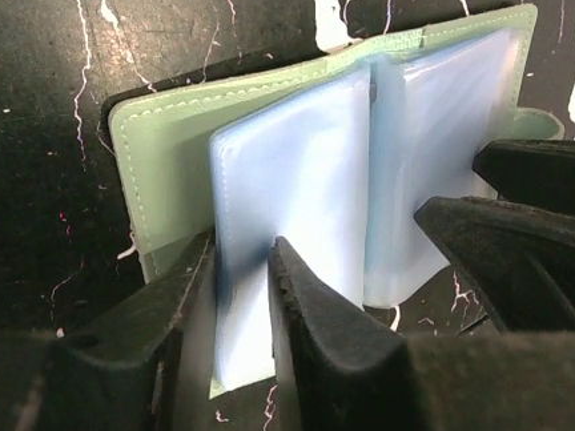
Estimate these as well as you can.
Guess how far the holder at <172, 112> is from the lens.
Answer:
approx. 12.5 cm
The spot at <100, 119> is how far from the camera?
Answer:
approx. 11.7 cm
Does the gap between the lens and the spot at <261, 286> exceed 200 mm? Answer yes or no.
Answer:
no
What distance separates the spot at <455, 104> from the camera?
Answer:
approx. 17.7 cm
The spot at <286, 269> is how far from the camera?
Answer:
approx. 11.5 cm
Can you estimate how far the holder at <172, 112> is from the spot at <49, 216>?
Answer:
approx. 3.8 cm
